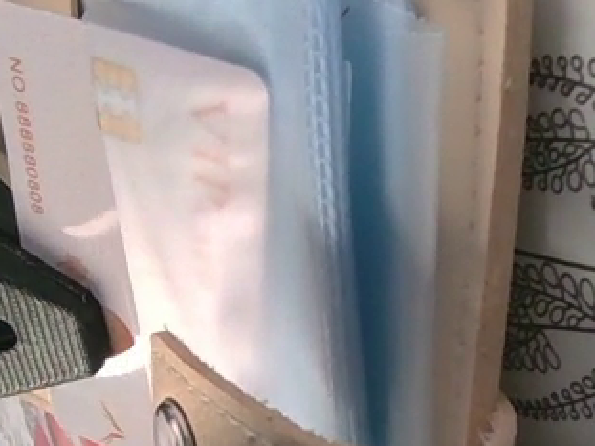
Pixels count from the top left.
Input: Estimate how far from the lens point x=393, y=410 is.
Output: 9.0 cm
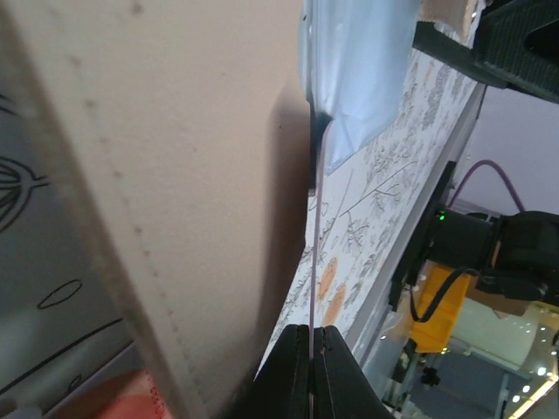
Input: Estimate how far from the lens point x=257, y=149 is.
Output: 8.8 cm
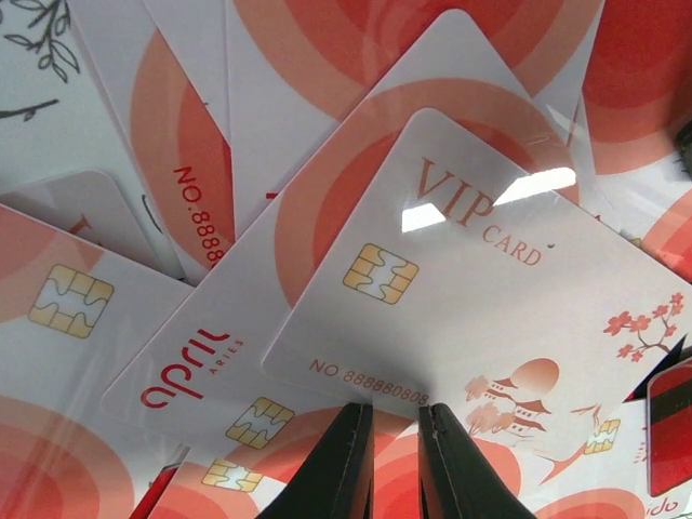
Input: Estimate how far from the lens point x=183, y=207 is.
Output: 7.1 cm
